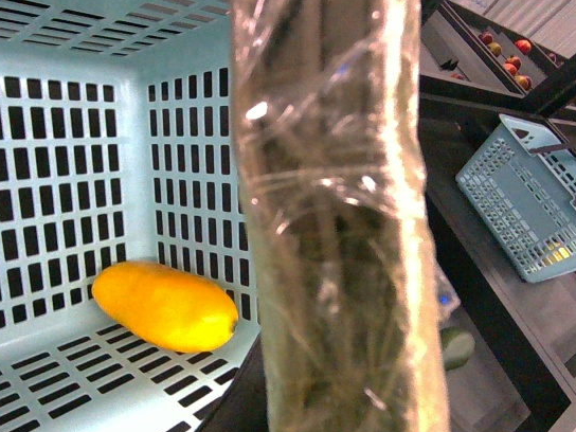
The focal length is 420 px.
Input: Need depth of the basket wall near (40, 155) from the camera. Report lengths in centimeters. Format: JSON
Output: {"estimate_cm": 28.2}
Input: How far is the mango near (164, 306) from where the picture was taken (centimeters)? Format: JSON
Output: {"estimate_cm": 28.2}
Input: How far does the spot at (14, 344) lie from the point of view of this shot (centimeters)? Format: JSON
Output: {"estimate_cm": 28.9}
Input: Estimate how far from the lens the spot at (120, 380) is. Report lengths in centimeters. Format: JSON
Output: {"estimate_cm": 26.3}
